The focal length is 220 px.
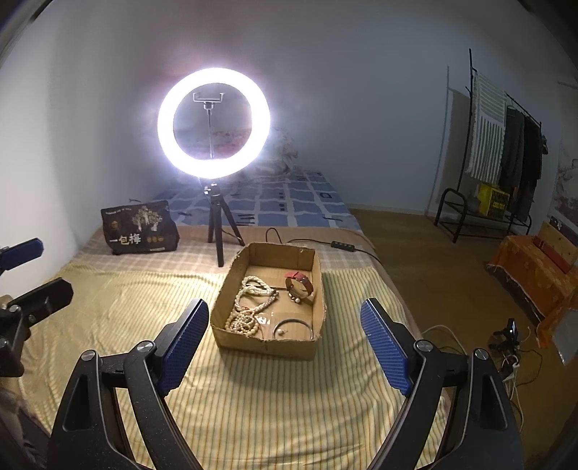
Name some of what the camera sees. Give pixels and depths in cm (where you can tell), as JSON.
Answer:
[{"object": "cream bead necklace", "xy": [249, 304]}, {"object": "small tripod", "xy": [215, 220], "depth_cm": 53.7}, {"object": "red strap watch", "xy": [300, 284]}, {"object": "thin dark bangle", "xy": [293, 325]}, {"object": "shallow cardboard box", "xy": [313, 269]}, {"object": "dark printed bag", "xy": [141, 228], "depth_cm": 53.9}]

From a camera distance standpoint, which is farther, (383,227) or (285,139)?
(383,227)

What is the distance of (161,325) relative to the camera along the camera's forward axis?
13.91 inches

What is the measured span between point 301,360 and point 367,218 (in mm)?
1592

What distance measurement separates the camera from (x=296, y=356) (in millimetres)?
314

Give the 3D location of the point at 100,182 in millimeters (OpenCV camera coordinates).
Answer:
(-716, -227, 627)

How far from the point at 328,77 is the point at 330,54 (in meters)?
0.207

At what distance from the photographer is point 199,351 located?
1.056 feet

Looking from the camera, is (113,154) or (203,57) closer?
(113,154)

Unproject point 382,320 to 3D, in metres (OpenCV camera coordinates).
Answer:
(0.046, 0.037, 0.092)

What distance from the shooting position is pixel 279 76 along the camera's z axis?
134.5cm

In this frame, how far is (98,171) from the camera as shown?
23.86 inches

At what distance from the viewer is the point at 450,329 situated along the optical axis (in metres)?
0.716

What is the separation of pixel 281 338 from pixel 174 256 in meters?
0.389

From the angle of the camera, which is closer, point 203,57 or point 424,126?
point 203,57

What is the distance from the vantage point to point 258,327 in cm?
37.0

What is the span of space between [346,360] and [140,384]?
1.130 ft

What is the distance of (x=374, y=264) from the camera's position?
575 mm
